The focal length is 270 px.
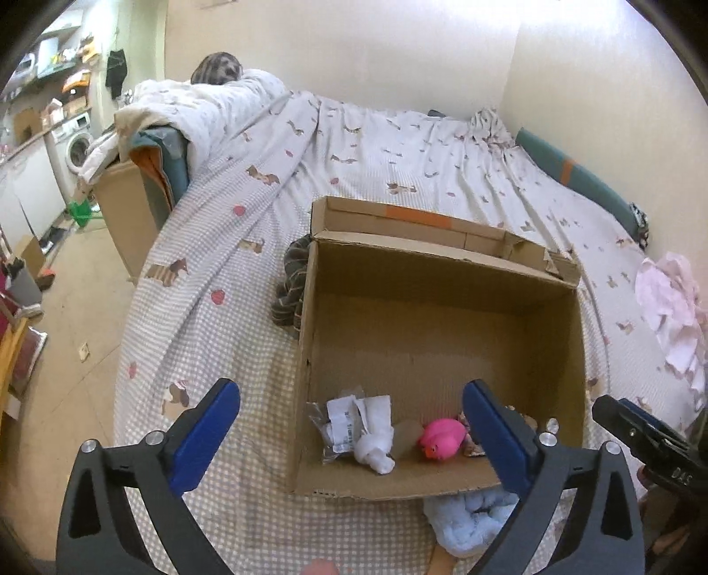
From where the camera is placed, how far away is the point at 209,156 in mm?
454

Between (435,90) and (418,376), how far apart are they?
1733 millimetres

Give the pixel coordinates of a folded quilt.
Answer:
(213, 115)

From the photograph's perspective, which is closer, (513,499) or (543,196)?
(513,499)

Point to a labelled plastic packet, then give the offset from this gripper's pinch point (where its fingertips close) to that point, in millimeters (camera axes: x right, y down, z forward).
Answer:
(341, 425), offset (-9, 84, 110)

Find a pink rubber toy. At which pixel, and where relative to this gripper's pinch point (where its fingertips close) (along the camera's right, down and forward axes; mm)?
(442, 442), offset (87, 101, 94)

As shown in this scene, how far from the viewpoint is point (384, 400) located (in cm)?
24.7

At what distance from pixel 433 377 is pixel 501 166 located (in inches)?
42.89

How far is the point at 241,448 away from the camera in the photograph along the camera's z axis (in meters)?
0.214

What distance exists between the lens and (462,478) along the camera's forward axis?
0.182 m

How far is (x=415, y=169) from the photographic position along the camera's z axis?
711 mm

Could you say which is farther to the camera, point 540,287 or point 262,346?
point 262,346

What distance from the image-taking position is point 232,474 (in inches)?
7.68

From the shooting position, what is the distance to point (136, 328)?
0.297 metres

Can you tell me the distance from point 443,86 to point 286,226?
5.117 ft

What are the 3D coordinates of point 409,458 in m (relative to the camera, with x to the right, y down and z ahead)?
(0.059, 0.158, 0.237)

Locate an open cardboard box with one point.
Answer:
(305, 354)

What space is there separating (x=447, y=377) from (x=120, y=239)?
0.984m

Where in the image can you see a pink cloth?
(672, 310)

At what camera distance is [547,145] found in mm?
966

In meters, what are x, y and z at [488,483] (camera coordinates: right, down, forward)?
(0.110, 0.147, 0.162)

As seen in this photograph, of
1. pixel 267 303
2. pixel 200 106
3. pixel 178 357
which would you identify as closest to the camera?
pixel 178 357

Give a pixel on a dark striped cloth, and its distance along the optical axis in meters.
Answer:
(292,283), 0.315 meters
